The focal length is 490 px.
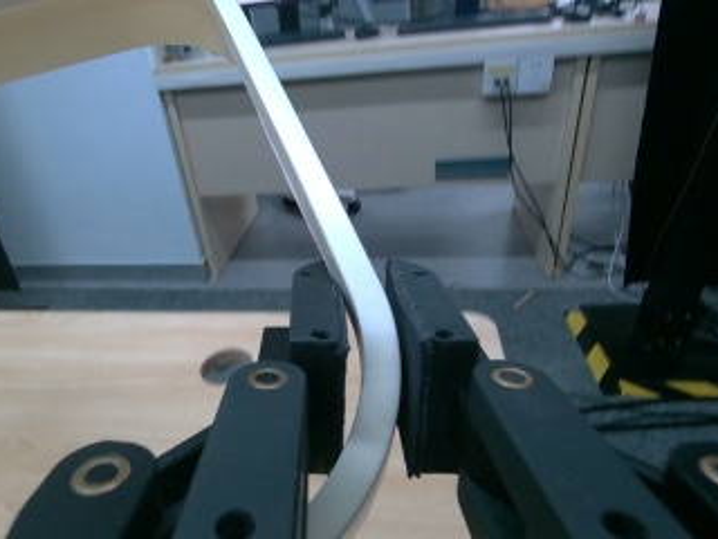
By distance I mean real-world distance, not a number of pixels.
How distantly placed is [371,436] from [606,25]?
1.45 metres

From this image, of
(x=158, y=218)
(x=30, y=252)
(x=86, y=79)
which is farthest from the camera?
(x=30, y=252)

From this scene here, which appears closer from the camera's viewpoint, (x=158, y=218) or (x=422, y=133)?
(x=422, y=133)

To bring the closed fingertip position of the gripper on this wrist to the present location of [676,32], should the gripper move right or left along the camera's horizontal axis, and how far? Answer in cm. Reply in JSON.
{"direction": "right", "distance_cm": 61.0}

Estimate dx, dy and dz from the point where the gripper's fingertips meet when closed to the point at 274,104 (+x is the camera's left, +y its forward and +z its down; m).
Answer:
(0.024, 0.031, -0.058)

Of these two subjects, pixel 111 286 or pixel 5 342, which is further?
pixel 111 286

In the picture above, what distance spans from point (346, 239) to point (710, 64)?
3.860ft

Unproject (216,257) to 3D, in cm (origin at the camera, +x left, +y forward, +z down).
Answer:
(51.8, 172.9, -4.4)

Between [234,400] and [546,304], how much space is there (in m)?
1.55

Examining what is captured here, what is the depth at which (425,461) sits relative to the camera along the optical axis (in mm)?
82

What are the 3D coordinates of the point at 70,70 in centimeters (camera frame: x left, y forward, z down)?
(85.7, 137.1, -59.2)

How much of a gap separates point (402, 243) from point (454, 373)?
1.79m

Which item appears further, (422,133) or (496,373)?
(422,133)

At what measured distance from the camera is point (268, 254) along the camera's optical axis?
186.7cm

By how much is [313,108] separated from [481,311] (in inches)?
30.50

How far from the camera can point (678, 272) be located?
3.810 feet

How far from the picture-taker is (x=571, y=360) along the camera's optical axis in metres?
1.30

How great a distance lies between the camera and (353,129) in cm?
142.6

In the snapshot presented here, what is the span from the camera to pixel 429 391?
0.08 meters

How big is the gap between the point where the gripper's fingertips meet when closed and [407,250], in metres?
1.71

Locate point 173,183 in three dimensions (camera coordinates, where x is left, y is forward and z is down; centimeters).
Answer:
(60.3, 153.8, -28.1)

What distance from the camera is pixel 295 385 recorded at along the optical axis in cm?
7.0

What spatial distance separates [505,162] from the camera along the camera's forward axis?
143.2 centimetres

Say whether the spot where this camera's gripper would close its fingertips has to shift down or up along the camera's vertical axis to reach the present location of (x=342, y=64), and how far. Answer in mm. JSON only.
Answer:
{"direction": "up", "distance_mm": 564}

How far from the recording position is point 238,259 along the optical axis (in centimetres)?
185.1

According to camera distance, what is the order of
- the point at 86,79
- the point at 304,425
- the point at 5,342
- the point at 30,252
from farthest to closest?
the point at 30,252
the point at 86,79
the point at 5,342
the point at 304,425

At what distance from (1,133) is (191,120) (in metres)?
0.66
